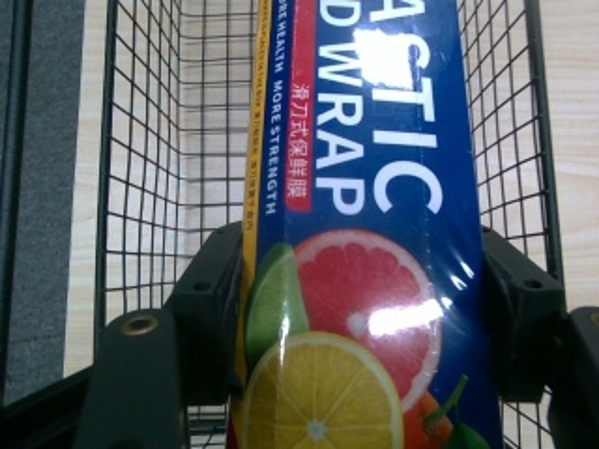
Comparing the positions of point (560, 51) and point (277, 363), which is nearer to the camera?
point (277, 363)

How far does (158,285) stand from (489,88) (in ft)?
0.661

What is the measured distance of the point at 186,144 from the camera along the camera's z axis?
8.51 inches

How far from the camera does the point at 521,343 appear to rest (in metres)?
0.067

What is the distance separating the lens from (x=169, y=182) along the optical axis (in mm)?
215

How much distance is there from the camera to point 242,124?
0.710 ft

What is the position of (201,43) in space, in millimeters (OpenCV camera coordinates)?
(-53, -98, 221)

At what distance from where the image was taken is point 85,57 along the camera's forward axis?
226mm

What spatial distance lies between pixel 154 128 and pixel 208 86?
36 mm

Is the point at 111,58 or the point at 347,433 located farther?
the point at 111,58

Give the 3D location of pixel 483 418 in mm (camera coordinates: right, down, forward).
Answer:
(32, 34, 69)

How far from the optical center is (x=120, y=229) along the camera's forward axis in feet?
0.688

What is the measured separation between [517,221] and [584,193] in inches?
1.57

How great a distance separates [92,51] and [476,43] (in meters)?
0.210

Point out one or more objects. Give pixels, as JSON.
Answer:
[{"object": "wrap box", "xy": [364, 188]}]

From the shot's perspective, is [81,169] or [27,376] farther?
[27,376]

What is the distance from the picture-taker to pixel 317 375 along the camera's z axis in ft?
0.222

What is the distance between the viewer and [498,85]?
0.213 meters
